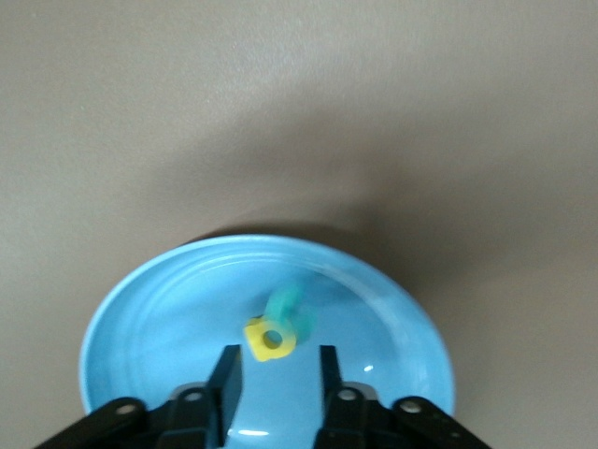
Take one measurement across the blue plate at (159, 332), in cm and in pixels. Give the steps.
Physical size ≈ 17.9 cm
Opposite edges: (84, 341), (441, 341)
Apparent size = 441 - 84 = 357 px
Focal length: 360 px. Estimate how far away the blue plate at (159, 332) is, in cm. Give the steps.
Distance from the camera = focal length * physical size / apparent size = 360 * 17.9 / 357 = 18.1 cm
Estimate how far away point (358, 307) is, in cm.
18.6
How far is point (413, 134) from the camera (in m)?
0.17
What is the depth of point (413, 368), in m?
0.19
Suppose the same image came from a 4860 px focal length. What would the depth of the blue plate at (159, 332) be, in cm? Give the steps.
Distance from the camera = focal length * physical size / apparent size = 4860 * 17.9 / 357 = 243.7 cm
